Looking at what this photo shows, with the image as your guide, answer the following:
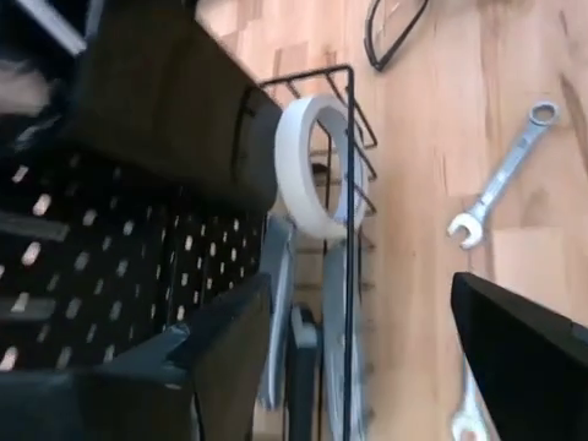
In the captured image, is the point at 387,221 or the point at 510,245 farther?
the point at 387,221

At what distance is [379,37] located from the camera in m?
0.392

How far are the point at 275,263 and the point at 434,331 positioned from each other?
13.5cm

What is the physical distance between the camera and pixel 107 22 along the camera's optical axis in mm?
150

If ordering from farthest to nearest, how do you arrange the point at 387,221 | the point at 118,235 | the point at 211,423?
1. the point at 387,221
2. the point at 118,235
3. the point at 211,423

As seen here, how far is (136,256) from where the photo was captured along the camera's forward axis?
0.262 meters

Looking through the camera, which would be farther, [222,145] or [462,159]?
[462,159]

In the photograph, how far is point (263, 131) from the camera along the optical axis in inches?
9.65

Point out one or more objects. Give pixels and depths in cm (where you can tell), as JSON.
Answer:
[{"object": "white tape roll", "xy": [305, 165], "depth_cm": 25.7}, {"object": "black wire basket", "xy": [350, 260]}]

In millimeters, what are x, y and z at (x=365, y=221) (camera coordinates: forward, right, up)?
(349, 64, -1)

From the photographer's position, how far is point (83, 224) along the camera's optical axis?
0.759 ft

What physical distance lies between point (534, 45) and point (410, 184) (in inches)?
5.98

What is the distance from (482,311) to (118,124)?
14.0cm

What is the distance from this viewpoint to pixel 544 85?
0.298 m

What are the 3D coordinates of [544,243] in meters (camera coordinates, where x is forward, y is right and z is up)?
(0.271, 0.182, -0.016)

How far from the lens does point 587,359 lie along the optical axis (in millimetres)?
58

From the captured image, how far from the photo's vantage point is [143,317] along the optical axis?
0.863ft

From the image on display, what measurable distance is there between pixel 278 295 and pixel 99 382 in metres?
0.277
